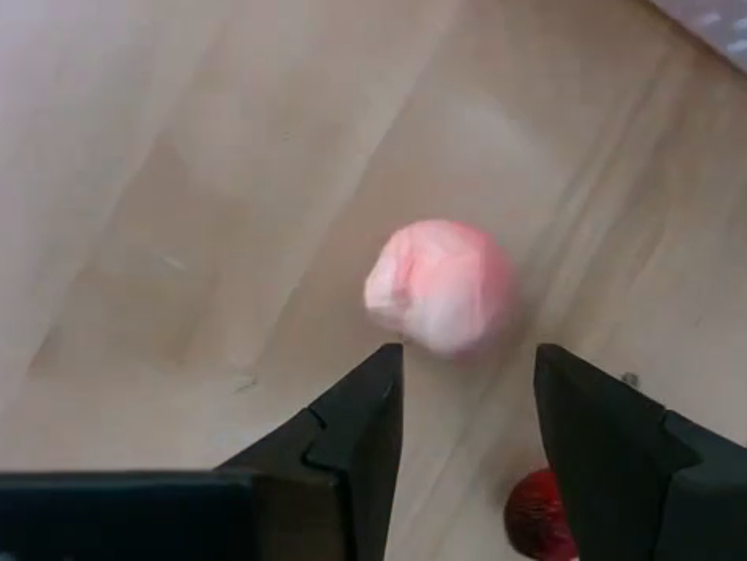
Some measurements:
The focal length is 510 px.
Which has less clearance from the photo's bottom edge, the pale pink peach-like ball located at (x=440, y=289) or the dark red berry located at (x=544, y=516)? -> the dark red berry
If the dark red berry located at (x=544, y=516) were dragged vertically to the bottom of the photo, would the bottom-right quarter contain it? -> yes
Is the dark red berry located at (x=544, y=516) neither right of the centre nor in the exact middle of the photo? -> no
